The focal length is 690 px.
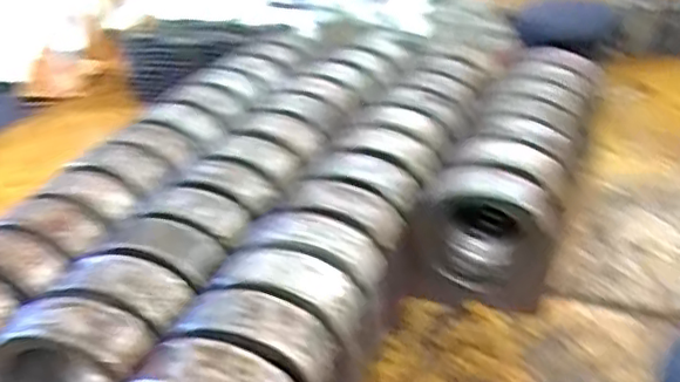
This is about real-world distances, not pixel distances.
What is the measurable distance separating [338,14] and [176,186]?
103.6 centimetres

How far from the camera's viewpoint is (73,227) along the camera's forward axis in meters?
1.13

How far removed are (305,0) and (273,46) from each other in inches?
24.14

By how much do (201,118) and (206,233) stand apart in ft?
1.20

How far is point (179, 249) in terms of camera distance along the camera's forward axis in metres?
1.07

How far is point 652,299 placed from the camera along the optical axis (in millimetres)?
1159

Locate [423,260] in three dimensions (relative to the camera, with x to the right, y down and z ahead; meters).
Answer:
(0.143, 0.119, 1.179)

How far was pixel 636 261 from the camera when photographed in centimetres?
124.2

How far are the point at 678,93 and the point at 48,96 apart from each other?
1.76 metres

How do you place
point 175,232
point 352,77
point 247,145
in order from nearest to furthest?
point 175,232
point 247,145
point 352,77

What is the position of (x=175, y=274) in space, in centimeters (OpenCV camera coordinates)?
(-24.2, 12.3, 101.3)

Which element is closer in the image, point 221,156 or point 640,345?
point 640,345

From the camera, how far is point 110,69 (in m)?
1.95

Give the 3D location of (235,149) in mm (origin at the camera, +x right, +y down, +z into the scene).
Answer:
(-197, -78, 1295)

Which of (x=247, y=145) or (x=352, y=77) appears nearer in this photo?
(x=247, y=145)

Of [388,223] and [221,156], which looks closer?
[388,223]

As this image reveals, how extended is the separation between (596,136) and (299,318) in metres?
1.03

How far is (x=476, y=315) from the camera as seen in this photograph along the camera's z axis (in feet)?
3.88

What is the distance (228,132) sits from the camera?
1.33m

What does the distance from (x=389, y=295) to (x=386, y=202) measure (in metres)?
0.17

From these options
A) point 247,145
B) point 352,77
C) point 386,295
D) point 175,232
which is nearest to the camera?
point 175,232

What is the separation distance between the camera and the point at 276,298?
93.2cm

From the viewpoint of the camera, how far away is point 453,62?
1.51 meters
